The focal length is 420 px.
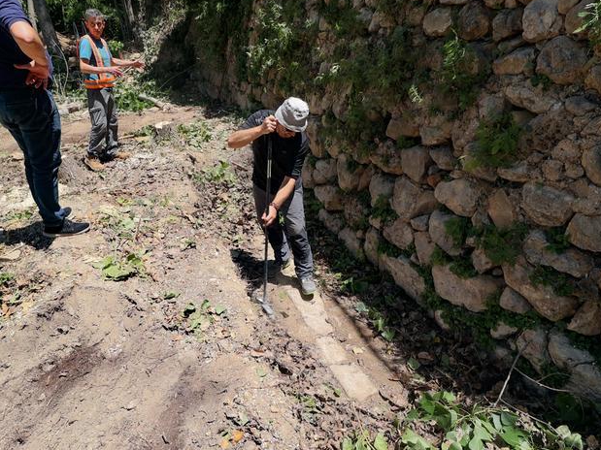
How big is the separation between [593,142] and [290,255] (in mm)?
2792

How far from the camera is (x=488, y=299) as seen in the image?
11.2 ft

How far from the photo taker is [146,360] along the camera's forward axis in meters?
3.03

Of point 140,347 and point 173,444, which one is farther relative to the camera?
point 140,347

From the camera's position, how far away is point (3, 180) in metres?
5.16

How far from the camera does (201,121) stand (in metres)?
7.43

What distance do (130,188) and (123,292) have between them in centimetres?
203

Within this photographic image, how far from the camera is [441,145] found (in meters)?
3.71

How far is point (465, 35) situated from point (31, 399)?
160 inches

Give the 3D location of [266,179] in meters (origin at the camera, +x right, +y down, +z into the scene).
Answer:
(-0.33, -0.42, 3.97)

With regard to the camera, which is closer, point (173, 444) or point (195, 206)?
point (173, 444)

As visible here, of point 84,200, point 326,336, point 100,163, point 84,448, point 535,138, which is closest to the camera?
point 84,448

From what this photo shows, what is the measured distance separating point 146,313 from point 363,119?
110 inches

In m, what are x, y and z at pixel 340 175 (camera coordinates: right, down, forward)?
(0.43, -0.56, 4.78)

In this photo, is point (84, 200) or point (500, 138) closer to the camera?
point (500, 138)

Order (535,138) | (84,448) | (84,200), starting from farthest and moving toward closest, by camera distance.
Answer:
1. (84,200)
2. (535,138)
3. (84,448)

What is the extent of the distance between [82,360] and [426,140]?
3.26 m

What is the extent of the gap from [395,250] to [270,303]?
52.7 inches

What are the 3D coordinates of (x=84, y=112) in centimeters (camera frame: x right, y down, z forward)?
(-437, -227, 829)

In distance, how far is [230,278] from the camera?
13.5 feet

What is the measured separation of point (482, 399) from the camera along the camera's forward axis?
3239 mm

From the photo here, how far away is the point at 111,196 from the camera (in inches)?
193

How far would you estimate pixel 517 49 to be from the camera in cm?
309
